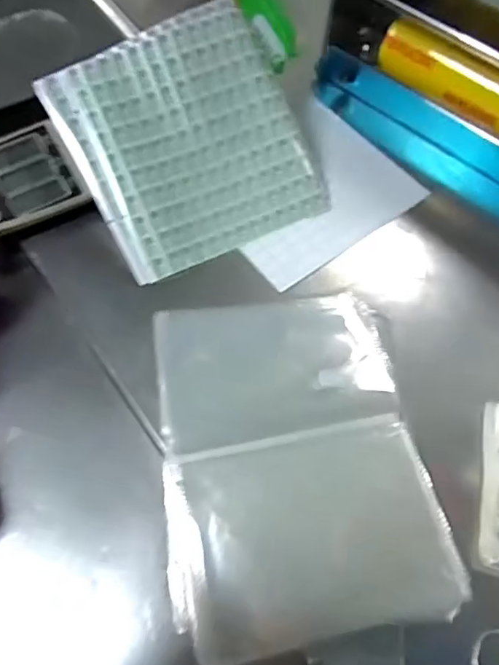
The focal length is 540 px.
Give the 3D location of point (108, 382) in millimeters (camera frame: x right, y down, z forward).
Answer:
(-166, 59, 639)

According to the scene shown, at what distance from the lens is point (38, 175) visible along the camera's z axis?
2.346 ft

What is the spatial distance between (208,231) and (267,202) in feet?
0.30

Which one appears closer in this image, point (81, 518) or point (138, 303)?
point (81, 518)

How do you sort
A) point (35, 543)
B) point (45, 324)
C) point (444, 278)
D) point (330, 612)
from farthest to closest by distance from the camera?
1. point (444, 278)
2. point (45, 324)
3. point (35, 543)
4. point (330, 612)

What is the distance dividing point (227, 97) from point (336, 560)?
1.917 feet

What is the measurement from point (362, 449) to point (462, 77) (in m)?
0.59

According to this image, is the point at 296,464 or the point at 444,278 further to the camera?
the point at 444,278

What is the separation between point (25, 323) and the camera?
69.6 centimetres

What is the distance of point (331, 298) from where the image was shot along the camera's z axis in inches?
26.82

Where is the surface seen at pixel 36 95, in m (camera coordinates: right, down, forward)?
(-0.271, -0.303, 0.686)

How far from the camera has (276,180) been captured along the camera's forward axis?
2.437 feet

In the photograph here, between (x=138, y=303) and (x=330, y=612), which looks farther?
(x=138, y=303)

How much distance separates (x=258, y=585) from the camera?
0.52 m

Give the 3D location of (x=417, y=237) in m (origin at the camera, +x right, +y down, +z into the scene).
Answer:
(0.252, -0.142, 0.805)

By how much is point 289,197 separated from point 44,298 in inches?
14.18

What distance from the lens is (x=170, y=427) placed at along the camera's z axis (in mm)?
583

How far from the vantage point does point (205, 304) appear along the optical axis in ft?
2.24

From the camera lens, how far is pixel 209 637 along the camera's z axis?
0.51 metres

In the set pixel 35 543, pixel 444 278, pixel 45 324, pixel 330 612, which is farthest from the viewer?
pixel 444 278

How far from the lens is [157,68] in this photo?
2.303 feet

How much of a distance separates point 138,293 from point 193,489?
26.5 cm

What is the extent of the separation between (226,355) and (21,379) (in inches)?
9.65
